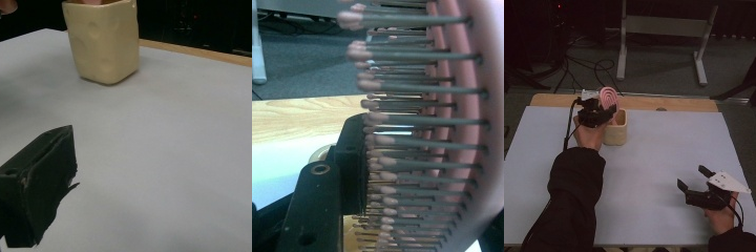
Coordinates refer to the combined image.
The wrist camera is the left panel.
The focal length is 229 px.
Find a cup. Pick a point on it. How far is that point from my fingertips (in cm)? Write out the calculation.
Where the fingertips would meet: pixel (165, 143), depth ≈ 11.2 cm
Cup: pixel (102, 41), depth ≈ 29.7 cm
Ahead = object depth - fingertip depth = 29.7 - 11.2 = 18.5 cm
Right of the fingertips ≈ -6.8 cm
Down from the fingertips ≈ -11.9 cm
Total distance = sqrt(ahead^2 + right^2 + down^2) = sqrt(18.5^2 + (-6.8)^2 + (-11.9)^2) = 23.0 cm
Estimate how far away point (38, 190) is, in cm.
6.7
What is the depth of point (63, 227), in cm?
17.0
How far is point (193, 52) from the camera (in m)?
0.49
